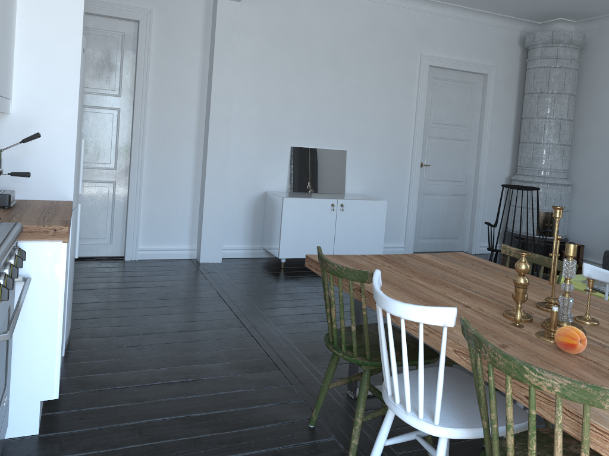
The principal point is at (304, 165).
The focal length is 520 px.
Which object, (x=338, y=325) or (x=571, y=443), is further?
(x=338, y=325)

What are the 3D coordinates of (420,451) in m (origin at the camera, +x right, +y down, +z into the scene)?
(0.50, 1.24, 2.26)

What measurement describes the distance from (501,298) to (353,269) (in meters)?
0.65

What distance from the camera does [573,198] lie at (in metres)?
6.74

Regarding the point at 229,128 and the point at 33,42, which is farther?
the point at 229,128

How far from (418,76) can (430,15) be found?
0.76 meters

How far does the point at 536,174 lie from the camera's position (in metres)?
6.56

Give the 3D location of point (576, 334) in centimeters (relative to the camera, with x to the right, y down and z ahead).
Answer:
(82, 51, 159)

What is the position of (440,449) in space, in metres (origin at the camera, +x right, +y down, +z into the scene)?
(0.43, 0.90, 1.66)

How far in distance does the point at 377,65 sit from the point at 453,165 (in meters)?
1.69

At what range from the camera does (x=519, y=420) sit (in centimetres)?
171

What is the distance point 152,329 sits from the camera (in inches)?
135

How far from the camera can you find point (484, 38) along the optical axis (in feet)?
22.1

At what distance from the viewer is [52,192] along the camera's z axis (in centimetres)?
285

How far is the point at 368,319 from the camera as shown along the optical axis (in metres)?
3.96

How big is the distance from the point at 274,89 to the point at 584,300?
4016 mm

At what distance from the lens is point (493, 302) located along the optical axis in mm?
2105

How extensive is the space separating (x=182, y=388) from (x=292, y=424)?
0.62 m

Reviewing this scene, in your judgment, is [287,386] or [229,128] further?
[229,128]

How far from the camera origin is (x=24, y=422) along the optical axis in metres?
2.16

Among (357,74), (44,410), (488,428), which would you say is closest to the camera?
(488,428)

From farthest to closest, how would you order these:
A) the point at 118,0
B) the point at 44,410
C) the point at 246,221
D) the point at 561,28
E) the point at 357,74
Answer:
the point at 561,28
the point at 357,74
the point at 246,221
the point at 118,0
the point at 44,410

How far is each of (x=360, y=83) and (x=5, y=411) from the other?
15.8 ft
